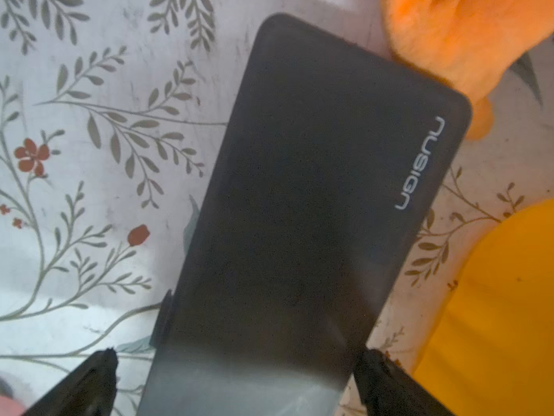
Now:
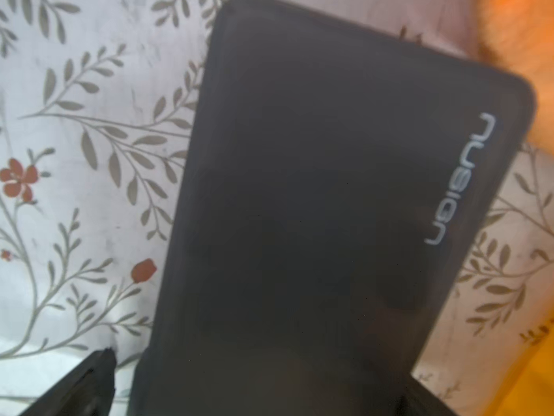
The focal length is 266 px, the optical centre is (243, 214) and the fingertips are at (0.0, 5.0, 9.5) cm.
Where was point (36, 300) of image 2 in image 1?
[43, 264]
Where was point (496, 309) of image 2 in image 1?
[427, 263]
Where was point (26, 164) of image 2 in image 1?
[39, 144]
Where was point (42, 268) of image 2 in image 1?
[50, 234]
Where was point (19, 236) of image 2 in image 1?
[30, 206]
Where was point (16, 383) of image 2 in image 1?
[21, 343]
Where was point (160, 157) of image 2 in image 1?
[153, 137]
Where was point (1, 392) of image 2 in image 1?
[7, 351]
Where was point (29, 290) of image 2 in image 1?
[36, 255]
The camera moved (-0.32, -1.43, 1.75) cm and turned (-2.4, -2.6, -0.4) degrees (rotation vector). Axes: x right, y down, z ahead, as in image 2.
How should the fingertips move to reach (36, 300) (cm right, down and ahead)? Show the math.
Match in image 1: (43, 264)
Lens distortion: small
Without the rotation = (43, 264) rotated by (2.4, 2.6, 0.4) degrees = (62, 250)
Parallax in y = 250 - 300 = -50 px
Pixels from centre = 250 - 214 = 36 px
Depth = (focal length · move down - pixels from centre · move ahead) / parallax = (266 · (-1.43) - 36 · 1.75) / (-50) = (-380.38 - 63) / (-50) = -443.38 / (-50) = 8.9 cm
Right of the camera ≈ -6.9 cm
Down from the camera ≈ 2.7 cm
Offset = (right, down, depth) - fingertips = (-6.9, 2.7, 8.9) - (0.0, 5.0, 9.5) = (-6.9, -2.3, -0.6) cm
Between the fingers? no
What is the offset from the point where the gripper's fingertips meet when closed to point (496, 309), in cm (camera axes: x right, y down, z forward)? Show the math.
Match in image 1: (427, 263)
Lens distortion: small
Without the rotation = (427, 263) rotated by (2.4, 2.6, 0.4) degrees = (444, 254)
Parallax in y = 254 - 309 = -55 px
Pixels from centre = 254 - 214 = 40 px
Depth = (focal length · move down - pixels from centre · move ahead) / parallax = (266 · (-1.43) - 40 · 1.75) / (-55) = (-380.38 - 70) / (-55) = -450.38 / (-55) = 8.2 cm
Right of the camera ≈ 7.9 cm
Down from the camera ≈ 2.8 cm
Offset = (right, down, depth) - fingertips = (7.9, 2.8, 8.2) - (0.0, 5.0, 9.5) = (7.9, -2.2, -1.3) cm
Between the fingers? no
